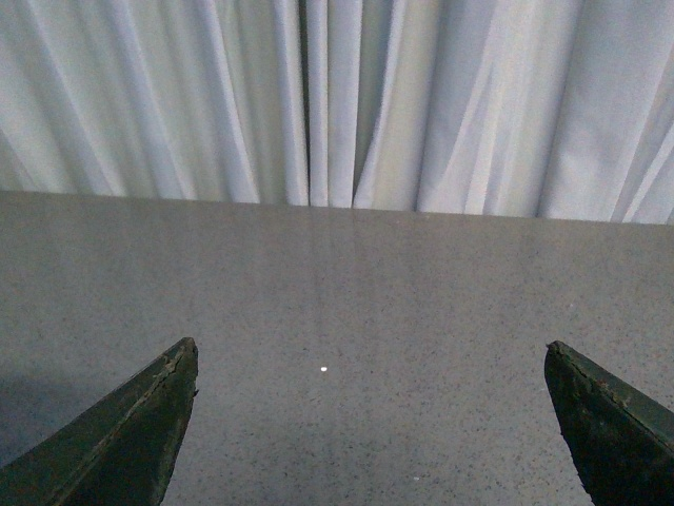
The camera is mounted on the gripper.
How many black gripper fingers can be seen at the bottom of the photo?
There are two black gripper fingers.
So which is further, the white curtain located at 338,94 or the point at 32,420?
the white curtain located at 338,94
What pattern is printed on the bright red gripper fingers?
The fingers are black, not red.
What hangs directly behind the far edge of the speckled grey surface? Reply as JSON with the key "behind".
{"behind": "curtain"}
How far back from the lens is the point at 645,174?
~55.6 cm
Estimate the real-world distance between the white curtain located at 338,94 and the point at 568,291.
~38.3 cm
